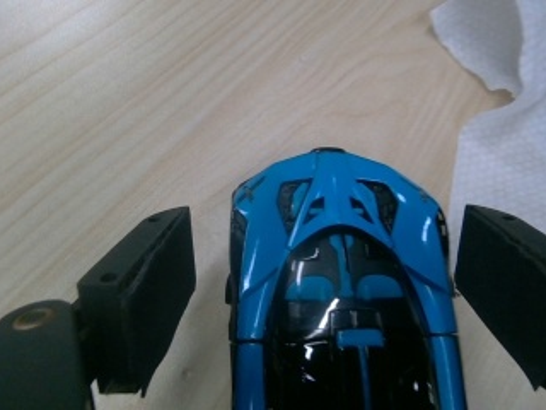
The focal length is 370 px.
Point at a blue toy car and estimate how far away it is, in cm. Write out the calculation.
Pixel: (338, 292)
Edges: (227, 279), (449, 279)
Size in pixels = 449 - 227 = 222 px
Physical size ≈ 6.5 cm
Distance = focal length × physical size / size in pixels = 370 × 6.5 / 222 = 10.8 cm
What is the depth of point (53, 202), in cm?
12.9
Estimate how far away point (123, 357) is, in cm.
6.4
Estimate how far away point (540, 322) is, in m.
0.068
